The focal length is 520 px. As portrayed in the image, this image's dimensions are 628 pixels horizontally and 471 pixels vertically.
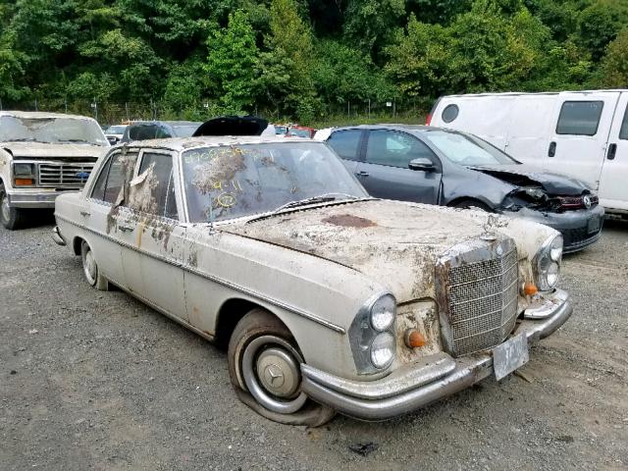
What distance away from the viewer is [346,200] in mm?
4043

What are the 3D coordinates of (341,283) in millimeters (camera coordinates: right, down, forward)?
(136, 231, 2525)

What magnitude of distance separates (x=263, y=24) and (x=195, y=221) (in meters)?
38.0

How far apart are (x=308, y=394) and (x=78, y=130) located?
8.19 meters

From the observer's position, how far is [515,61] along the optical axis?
3494cm

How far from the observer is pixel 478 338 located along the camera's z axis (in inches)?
112

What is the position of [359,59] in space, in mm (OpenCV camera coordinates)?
(3521, -13591, 40094)

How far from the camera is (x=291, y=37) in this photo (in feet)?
120

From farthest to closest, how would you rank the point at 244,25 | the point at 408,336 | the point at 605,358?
the point at 244,25 → the point at 605,358 → the point at 408,336

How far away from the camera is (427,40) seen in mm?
36750

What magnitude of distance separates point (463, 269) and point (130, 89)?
38.0 metres

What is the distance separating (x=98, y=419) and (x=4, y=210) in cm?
652

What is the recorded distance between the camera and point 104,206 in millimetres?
4691

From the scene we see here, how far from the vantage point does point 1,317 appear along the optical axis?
4715 mm

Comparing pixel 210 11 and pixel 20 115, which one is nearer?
pixel 20 115

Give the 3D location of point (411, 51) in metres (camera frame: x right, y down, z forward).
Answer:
(6.85, -12.91, 36.47)

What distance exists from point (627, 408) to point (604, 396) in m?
0.15

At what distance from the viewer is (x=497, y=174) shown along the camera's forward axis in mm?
6461

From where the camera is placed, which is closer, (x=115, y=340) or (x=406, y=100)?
(x=115, y=340)

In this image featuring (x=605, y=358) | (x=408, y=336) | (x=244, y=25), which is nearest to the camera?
(x=408, y=336)

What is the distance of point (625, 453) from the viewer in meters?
2.75

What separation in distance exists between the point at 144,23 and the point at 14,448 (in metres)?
38.9

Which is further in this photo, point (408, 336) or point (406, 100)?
point (406, 100)
